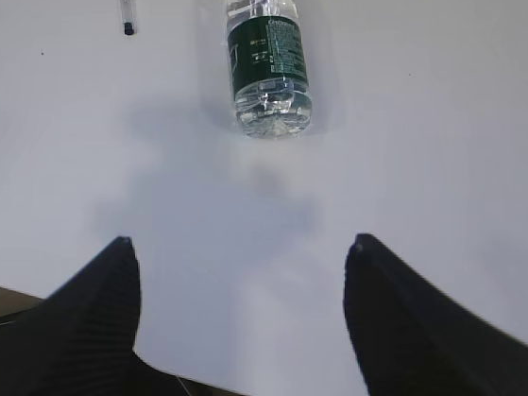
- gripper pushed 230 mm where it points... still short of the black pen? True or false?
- true
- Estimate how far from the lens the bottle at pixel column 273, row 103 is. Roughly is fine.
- about 337 mm
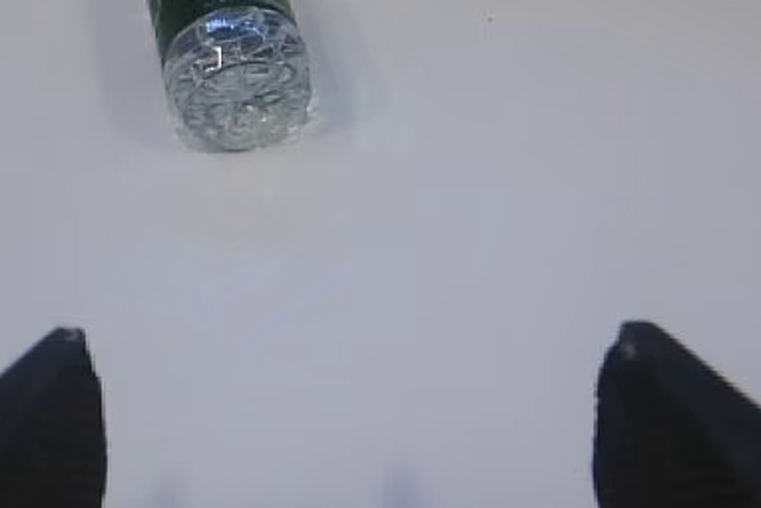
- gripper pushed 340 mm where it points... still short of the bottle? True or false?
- false
